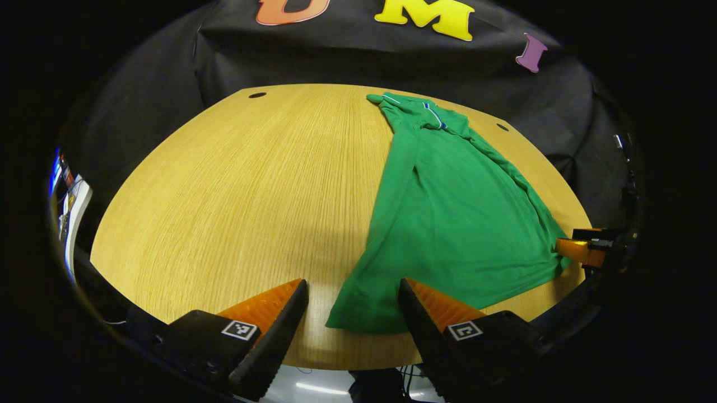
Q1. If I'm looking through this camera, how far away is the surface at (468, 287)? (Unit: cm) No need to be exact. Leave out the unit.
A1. 12

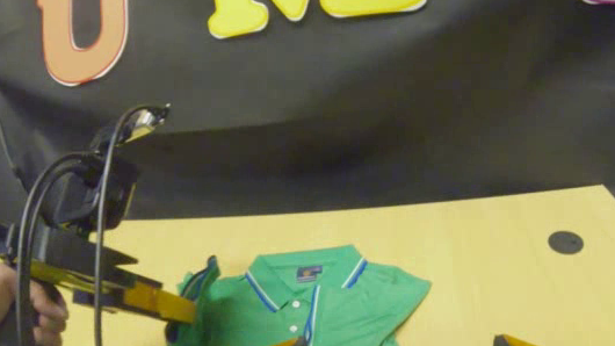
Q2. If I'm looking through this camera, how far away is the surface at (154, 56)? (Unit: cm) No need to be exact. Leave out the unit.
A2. 60

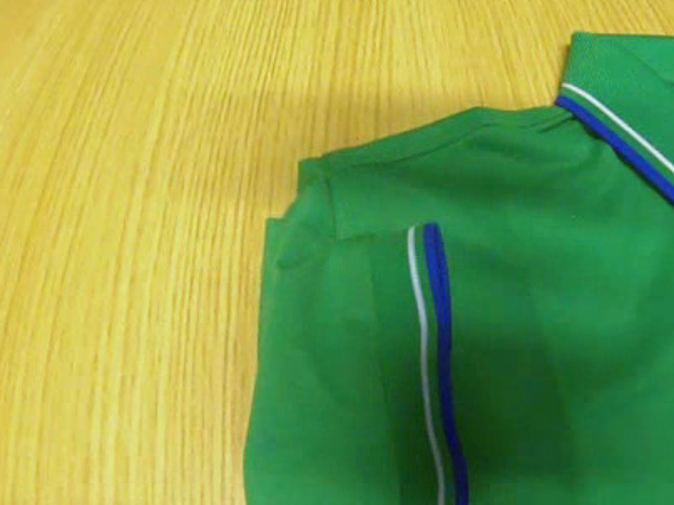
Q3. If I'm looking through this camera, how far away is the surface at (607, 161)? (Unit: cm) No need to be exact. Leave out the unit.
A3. 16

